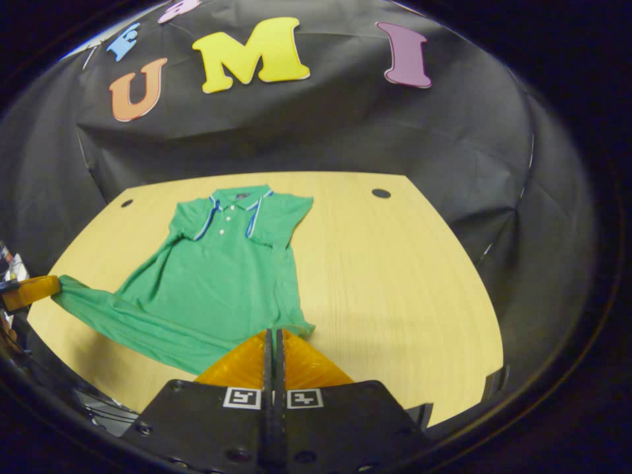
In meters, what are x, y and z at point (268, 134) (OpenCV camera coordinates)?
(-0.133, -0.364, 0.573)

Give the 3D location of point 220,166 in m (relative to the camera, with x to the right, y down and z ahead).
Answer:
(-0.327, -0.287, 0.650)

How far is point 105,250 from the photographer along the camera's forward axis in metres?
0.327

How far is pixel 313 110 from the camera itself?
515 millimetres

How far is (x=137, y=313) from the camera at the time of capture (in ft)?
0.712

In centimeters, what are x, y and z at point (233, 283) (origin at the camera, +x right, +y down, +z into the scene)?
(-13.1, 8.5, 31.2)

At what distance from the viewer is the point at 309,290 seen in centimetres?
31.9

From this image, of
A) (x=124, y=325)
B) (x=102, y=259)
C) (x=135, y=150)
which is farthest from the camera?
(x=135, y=150)

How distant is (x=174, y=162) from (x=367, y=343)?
85.0cm

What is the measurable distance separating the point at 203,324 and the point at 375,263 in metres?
0.308

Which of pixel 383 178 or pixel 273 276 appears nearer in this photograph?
pixel 273 276

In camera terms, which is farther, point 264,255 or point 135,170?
point 135,170

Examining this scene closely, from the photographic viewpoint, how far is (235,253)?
14.20 inches

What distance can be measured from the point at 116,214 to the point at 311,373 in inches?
29.94

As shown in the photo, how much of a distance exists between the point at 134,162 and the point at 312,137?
28.67 inches

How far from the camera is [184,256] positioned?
1.118 feet

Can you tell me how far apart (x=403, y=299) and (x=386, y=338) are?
0.080 meters

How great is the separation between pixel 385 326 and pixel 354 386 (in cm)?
23.9

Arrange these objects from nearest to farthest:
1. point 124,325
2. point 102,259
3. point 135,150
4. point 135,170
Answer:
1. point 124,325
2. point 102,259
3. point 135,150
4. point 135,170

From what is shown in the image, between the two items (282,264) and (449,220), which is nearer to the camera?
(282,264)

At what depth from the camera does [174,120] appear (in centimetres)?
48.9

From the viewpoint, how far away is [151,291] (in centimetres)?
26.1

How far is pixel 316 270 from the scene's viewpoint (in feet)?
1.151
